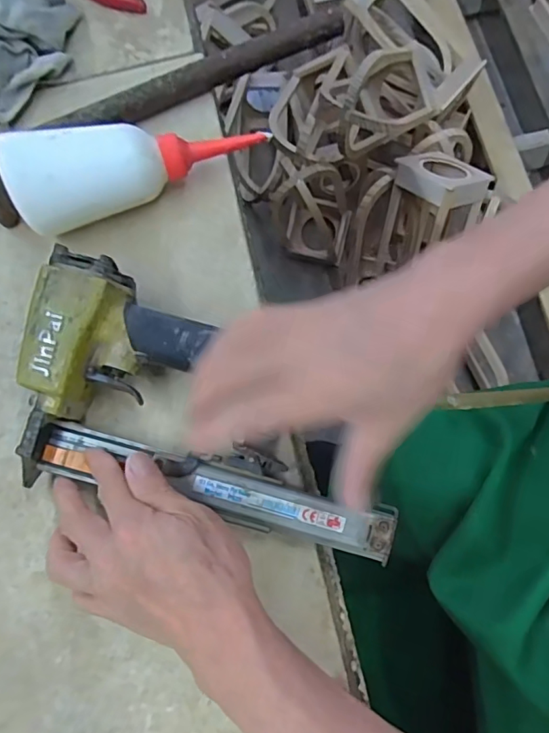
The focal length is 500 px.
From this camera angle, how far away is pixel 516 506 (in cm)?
38.2

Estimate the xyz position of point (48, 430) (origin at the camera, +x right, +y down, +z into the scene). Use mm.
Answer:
(-147, 47, 351)

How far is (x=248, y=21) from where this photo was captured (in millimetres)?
1332

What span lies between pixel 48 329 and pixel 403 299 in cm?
22.7

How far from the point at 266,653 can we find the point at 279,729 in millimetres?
34

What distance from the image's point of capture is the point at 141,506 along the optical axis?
0.288 m

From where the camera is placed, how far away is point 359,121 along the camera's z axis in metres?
0.875

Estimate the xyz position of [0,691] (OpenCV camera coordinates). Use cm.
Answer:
(-17.4, 21.1, 31.6)

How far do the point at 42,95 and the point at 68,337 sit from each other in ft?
0.818

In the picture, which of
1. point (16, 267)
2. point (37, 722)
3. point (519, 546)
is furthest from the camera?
point (16, 267)

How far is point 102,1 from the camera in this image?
0.501 metres

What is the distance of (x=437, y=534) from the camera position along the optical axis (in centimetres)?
40.8

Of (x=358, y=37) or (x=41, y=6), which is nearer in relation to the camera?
(x=41, y=6)

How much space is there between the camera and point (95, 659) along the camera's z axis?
314mm

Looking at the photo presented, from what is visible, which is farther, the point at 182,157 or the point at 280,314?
the point at 182,157

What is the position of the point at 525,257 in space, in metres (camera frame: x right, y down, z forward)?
(0.118, -0.048, 0.232)

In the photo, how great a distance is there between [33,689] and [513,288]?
0.370m

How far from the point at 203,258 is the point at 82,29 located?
9.63 inches

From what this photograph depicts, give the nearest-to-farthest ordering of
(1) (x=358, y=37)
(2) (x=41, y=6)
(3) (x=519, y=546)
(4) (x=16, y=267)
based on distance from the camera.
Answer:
(3) (x=519, y=546), (4) (x=16, y=267), (2) (x=41, y=6), (1) (x=358, y=37)

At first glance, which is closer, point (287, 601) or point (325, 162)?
point (287, 601)

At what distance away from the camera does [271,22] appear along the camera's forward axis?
53.82 inches

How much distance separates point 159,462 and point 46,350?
0.327ft

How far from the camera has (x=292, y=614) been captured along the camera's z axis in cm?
30.6
